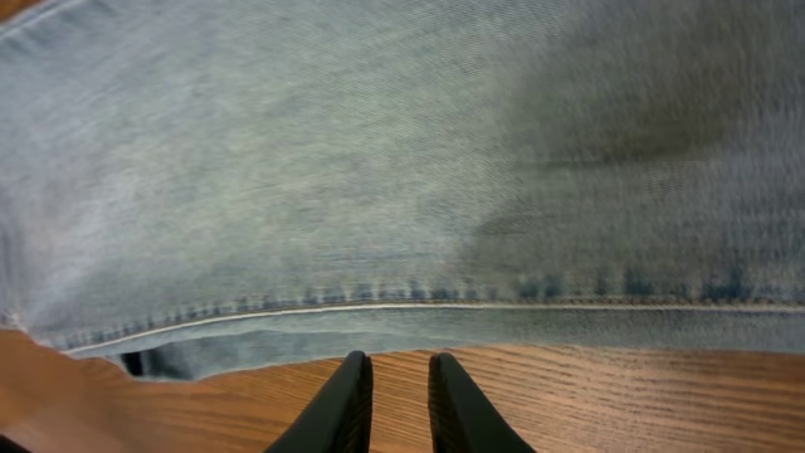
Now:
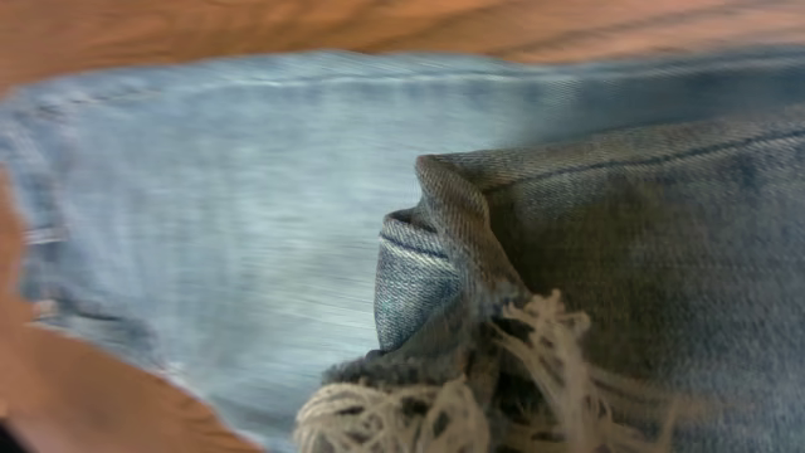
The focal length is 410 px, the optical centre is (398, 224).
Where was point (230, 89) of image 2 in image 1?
out of view
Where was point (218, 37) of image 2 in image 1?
out of view
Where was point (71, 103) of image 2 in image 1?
out of view
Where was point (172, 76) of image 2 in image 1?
out of view
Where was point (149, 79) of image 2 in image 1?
out of view
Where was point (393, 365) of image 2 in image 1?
on the gripper
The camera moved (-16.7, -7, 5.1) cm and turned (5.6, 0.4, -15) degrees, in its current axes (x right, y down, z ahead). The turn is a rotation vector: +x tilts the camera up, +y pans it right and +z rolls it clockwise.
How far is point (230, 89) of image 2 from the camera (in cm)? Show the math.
In image 1: out of view, so can't triangulate
Depth by eye ≈ 24.6 cm
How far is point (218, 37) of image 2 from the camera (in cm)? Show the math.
In image 1: out of view, so can't triangulate
Depth by eye ≈ 24.9 cm
